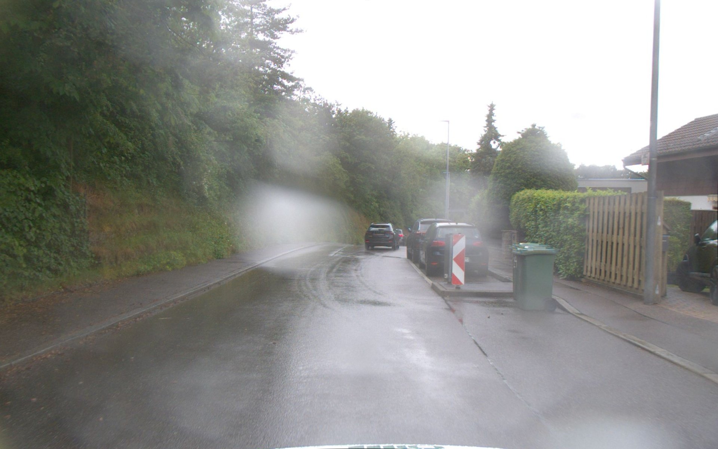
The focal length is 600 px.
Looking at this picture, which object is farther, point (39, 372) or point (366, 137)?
point (366, 137)

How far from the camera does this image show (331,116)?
6921 centimetres

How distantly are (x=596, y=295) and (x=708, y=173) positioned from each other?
14.9m

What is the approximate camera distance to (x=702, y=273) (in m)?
12.8

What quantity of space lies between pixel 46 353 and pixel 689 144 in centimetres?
2358

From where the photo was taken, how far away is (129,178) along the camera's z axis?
16420 mm

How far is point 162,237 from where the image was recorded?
16029 millimetres

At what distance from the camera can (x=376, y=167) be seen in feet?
245

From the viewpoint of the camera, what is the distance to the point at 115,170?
14830mm

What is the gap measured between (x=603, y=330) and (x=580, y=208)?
6159mm

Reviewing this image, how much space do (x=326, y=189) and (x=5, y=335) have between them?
48302 mm

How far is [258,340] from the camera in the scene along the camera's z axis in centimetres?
773

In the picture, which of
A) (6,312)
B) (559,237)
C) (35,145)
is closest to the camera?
(6,312)

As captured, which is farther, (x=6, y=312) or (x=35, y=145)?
(x=35, y=145)

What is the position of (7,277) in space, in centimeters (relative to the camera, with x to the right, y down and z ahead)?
(-562, 85, 948)

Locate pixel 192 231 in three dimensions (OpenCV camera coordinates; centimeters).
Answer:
(-537, 32, 1883)

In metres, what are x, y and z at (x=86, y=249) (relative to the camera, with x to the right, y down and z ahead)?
(-5.70, 0.57, 12.35)

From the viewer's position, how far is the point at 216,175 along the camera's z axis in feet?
74.9

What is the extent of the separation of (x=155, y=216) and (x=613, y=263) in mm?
11607

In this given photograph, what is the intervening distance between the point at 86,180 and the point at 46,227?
257 cm

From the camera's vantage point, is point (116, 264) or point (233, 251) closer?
point (116, 264)

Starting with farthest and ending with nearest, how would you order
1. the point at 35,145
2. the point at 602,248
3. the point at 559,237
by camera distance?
the point at 559,237, the point at 602,248, the point at 35,145

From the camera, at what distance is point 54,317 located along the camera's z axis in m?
8.40
